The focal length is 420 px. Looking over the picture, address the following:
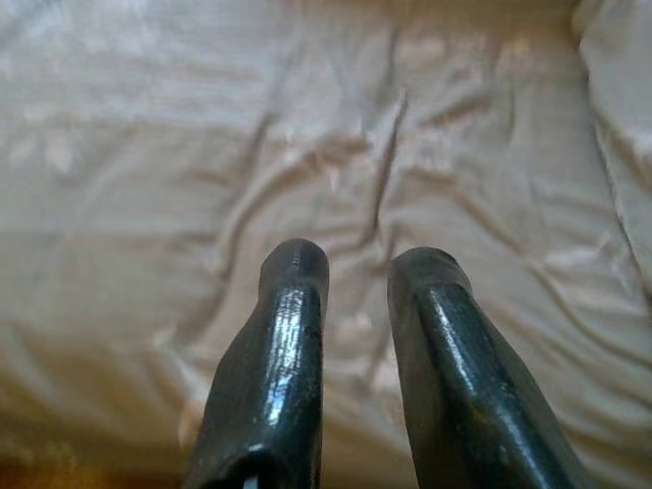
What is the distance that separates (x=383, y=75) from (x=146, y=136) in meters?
0.278

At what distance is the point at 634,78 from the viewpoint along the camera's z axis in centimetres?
40.0

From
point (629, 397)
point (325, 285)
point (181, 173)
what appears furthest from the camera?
point (181, 173)

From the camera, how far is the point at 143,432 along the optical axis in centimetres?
29.8

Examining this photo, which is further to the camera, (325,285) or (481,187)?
(481,187)

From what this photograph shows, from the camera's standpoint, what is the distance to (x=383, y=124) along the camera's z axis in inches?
17.33

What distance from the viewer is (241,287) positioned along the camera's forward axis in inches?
13.26

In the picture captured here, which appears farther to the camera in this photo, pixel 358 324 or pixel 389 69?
pixel 389 69

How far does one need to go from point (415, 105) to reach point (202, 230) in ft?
0.897

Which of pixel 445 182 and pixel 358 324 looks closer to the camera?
pixel 358 324

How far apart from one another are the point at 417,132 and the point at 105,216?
0.316m

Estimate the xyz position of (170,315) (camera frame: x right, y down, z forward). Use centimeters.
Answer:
(-12.1, 5.7, 32.1)

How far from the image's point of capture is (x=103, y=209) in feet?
1.214

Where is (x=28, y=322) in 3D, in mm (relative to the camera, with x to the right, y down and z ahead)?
(-229, 61, 315)

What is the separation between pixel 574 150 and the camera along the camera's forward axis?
1.402 ft

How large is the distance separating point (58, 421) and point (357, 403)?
8.75 inches

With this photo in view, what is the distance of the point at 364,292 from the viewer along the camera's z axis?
1.099ft

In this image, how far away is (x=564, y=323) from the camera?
1.056 ft

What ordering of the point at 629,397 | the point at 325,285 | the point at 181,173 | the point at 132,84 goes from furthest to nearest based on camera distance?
the point at 132,84
the point at 181,173
the point at 629,397
the point at 325,285

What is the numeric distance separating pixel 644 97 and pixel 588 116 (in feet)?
0.223

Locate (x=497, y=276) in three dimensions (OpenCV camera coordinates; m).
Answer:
(0.145, 0.028, 0.345)

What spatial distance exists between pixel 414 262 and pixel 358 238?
27.6 centimetres

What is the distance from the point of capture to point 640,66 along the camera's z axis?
1.320 feet
